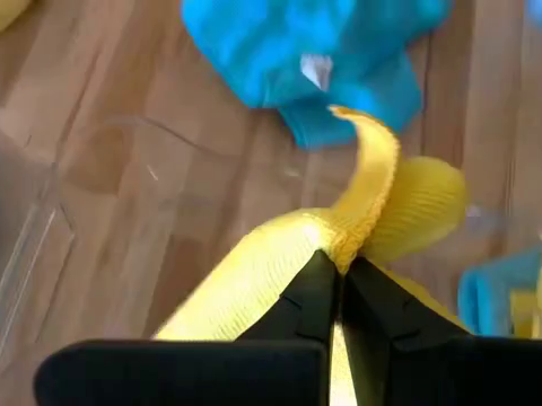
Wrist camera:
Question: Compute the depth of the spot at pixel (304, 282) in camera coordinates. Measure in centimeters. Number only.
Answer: 8.0

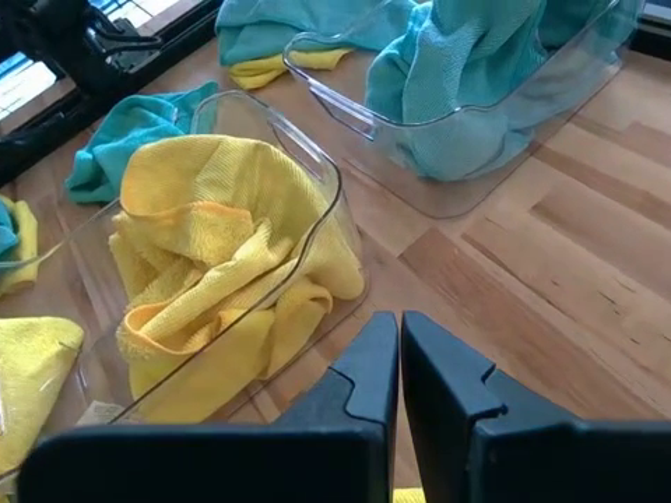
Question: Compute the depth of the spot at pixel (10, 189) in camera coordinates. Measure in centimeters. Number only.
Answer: 58.5

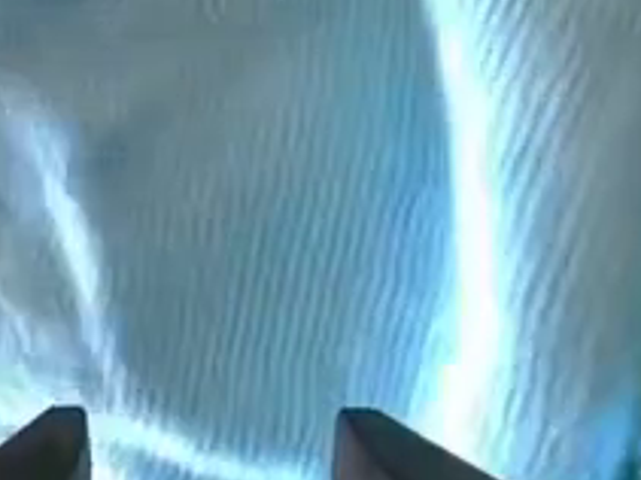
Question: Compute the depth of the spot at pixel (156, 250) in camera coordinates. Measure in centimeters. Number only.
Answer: 17.6

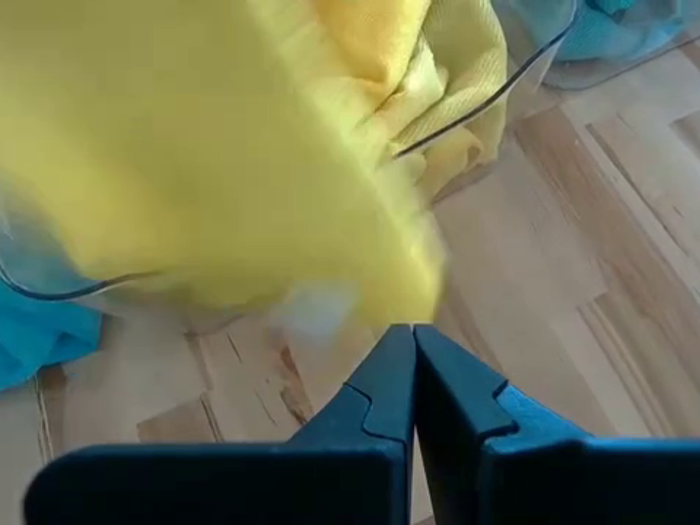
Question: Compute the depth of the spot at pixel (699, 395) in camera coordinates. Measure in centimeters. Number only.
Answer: 22.7

